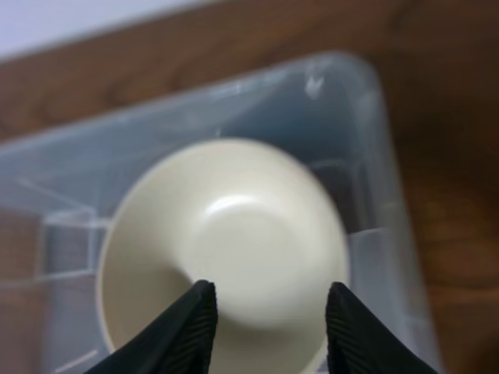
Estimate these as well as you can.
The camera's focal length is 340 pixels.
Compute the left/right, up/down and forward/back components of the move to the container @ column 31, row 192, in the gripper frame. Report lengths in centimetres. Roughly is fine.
Shift 21 cm left, 6 cm down and 19 cm forward.
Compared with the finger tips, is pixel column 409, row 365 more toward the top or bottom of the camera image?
Pixel column 409, row 365 is nearer the bottom of the camera image than the finger tips.
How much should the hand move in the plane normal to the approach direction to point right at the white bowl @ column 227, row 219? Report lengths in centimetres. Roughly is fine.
You'd move 3 cm left and 6 cm down.
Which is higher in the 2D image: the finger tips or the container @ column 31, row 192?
In the 2D image, the container @ column 31, row 192 appears higher than the finger tips.
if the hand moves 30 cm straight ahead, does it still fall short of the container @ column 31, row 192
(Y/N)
N
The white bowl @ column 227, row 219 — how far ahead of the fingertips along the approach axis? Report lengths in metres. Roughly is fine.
About 0.16 m along the axis.
